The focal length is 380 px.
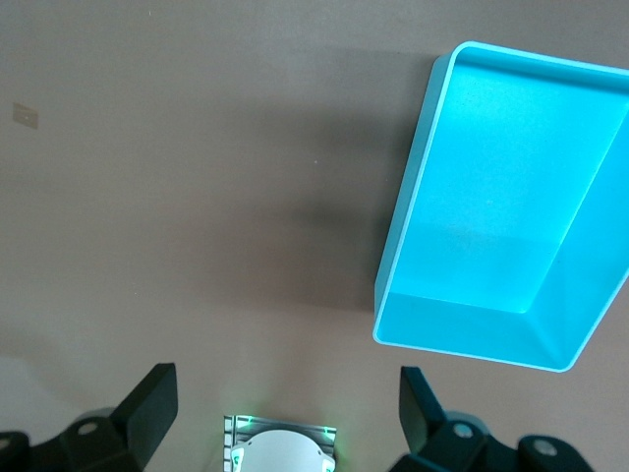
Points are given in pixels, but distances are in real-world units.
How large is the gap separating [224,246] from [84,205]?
192 millimetres

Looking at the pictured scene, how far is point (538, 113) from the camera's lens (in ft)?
1.374

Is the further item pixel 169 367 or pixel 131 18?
pixel 131 18

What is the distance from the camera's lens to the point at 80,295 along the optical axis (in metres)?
0.563

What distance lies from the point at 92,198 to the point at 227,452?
51.4 cm

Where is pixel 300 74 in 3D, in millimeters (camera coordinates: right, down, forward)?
(-18, -179, 416)

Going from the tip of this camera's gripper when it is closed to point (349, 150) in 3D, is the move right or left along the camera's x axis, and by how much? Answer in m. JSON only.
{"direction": "right", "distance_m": 0.049}

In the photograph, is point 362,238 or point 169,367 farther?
point 362,238

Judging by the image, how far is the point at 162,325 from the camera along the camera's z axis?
0.579m

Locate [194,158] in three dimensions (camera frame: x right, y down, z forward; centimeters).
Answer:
(-15.0, -9.6, 46.3)

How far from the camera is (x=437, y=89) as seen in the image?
34.9 cm

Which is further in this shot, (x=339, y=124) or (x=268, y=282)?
(x=268, y=282)

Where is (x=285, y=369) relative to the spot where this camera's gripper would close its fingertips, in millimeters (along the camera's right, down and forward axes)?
(-39, 149, 440)

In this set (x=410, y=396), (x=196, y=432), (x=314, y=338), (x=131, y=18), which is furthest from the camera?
(x=196, y=432)

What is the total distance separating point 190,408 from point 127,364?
0.434ft

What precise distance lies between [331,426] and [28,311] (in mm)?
523

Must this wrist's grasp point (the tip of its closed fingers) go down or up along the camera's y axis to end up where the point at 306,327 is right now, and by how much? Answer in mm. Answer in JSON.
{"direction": "down", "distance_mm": 75}

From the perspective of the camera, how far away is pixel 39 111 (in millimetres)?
449

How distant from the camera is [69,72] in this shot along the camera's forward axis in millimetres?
428

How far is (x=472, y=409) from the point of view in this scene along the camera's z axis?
0.620 meters

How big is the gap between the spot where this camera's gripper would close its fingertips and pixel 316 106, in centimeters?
33.8

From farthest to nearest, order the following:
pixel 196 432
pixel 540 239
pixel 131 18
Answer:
1. pixel 196 432
2. pixel 540 239
3. pixel 131 18

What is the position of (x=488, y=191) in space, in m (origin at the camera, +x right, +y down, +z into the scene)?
(0.209, -0.056, 0.460)

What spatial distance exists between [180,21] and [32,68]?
0.184 metres

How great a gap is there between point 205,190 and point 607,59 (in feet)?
1.541

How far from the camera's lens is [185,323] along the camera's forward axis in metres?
0.575

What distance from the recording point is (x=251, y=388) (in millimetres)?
626
